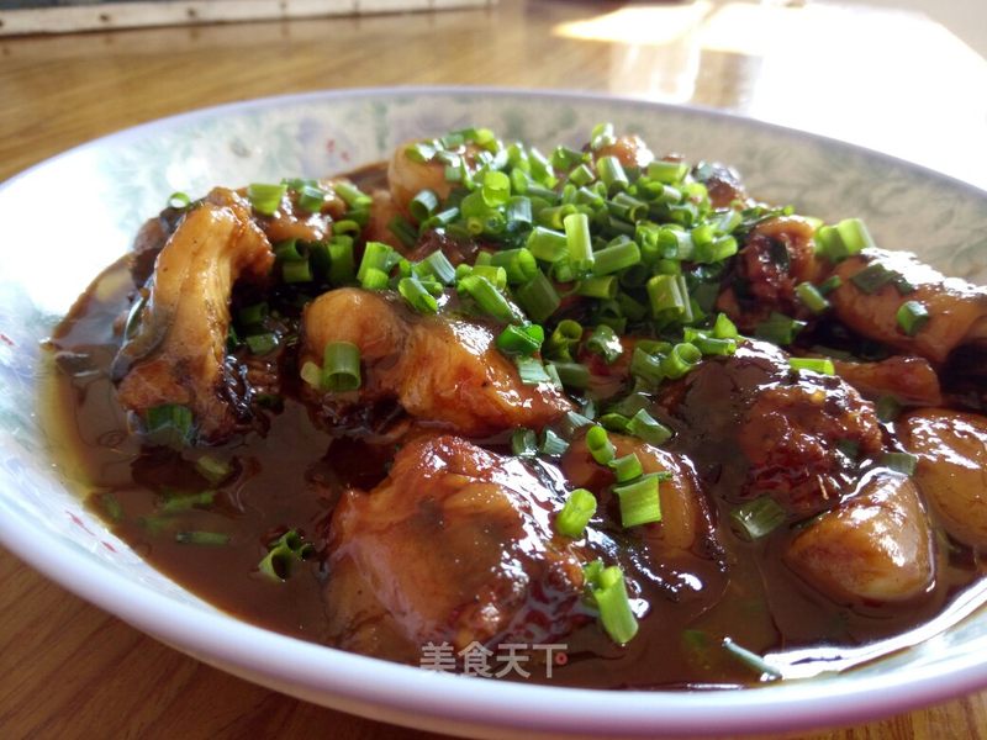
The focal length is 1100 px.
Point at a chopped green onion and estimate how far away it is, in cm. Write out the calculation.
Position in the image: (612, 602)
Edge pixels: (591, 564), (626, 644)
Apparent size = √((626 − 591)² + (644 − 564)²) = 87 px
Actual size ≈ 1.3 cm
Depth = focal length × actual size ÷ apparent size = 1100 × 1.3 ÷ 87 = 16.4 cm
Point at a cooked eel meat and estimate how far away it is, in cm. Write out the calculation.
Position in the image: (425, 366)
Edge pixels: (304, 324), (560, 413)
Apparent size = √((560 − 304)² + (413 − 324)²) = 271 px
Actual size ≈ 5.0 cm
Depth = focal length × actual size ÷ apparent size = 1100 × 5.0 ÷ 271 = 20.3 cm
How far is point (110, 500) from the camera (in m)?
0.196
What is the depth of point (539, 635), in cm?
16.7
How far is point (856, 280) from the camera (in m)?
0.240
